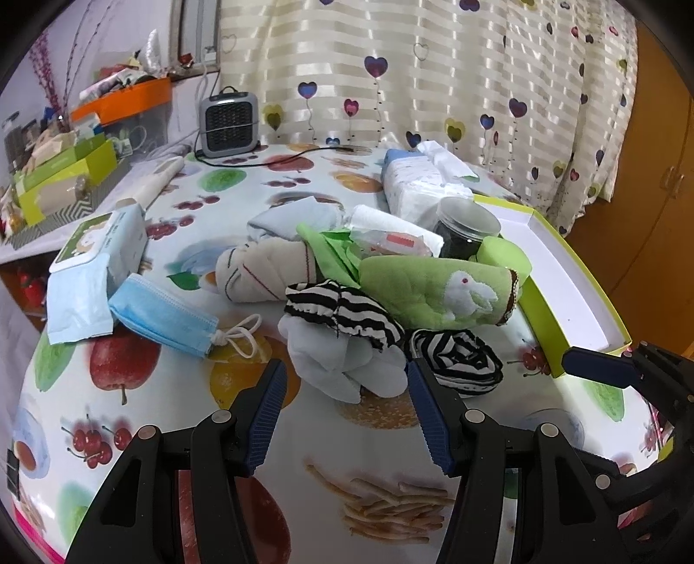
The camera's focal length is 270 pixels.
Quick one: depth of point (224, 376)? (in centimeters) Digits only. 16.5
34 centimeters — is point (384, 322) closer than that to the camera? Yes
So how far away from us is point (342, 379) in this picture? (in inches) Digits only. 5.7
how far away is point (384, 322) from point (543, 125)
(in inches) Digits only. 37.6
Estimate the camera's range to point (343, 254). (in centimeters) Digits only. 19.1
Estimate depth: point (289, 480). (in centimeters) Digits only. 12.5
